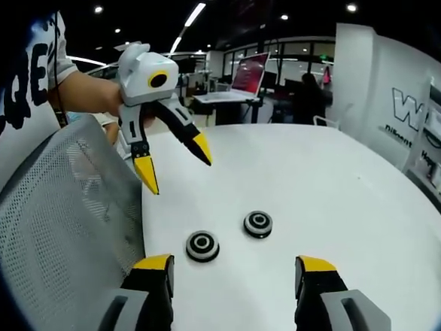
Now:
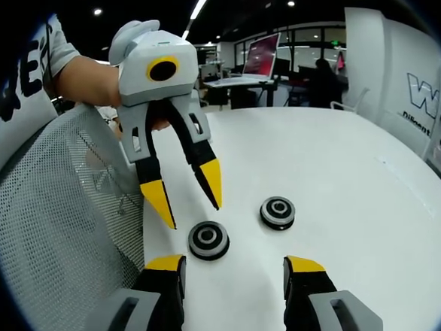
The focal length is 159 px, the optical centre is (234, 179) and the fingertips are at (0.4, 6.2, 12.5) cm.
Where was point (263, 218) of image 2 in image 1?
[246, 228]
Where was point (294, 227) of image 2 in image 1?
[271, 236]
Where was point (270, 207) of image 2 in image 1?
[252, 219]
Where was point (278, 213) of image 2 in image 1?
[259, 224]
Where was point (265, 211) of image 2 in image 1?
[247, 223]
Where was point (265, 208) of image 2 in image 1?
[248, 220]
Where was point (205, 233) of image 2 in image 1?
[200, 240]
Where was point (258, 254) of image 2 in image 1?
[242, 258]
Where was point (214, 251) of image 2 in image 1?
[206, 255]
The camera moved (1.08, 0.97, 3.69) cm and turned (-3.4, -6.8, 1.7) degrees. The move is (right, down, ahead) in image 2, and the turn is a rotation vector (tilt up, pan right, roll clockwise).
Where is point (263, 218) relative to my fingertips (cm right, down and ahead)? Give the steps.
In image 1: (246, 228)
Lens distortion: small
Without the rotation = (246, 228) rotated by (3.4, 6.8, -1.7) degrees = (266, 218)
Shift in x = 266 - 263 = 3 px, too small to triangulate
Depth by eye ≈ 18.1 cm
Right of the camera ≈ 3.5 cm
Down from the camera ≈ 4.6 cm
From the fingertips = (right, down, depth) - fingertips = (3.5, 4.6, 18.1) - (0.4, 6.2, 12.5) = (3.1, -1.6, 5.6) cm
Between the fingers? no
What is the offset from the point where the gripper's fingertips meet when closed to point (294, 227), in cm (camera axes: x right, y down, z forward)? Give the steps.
In image 1: (271, 236)
Lens distortion: small
Without the rotation = (271, 236) rotated by (3.4, 6.8, -1.7) degrees = (292, 226)
Shift in x = 292 - 294 = -2 px, too small to triangulate
Depth by eye ≈ 18.1 cm
Right of the camera ≈ 7.5 cm
Down from the camera ≈ 6.0 cm
From the fingertips = (right, down, depth) - fingertips = (7.5, 6.0, 18.1) - (0.4, 6.2, 12.5) = (7.1, -0.2, 5.6) cm
Between the fingers? no
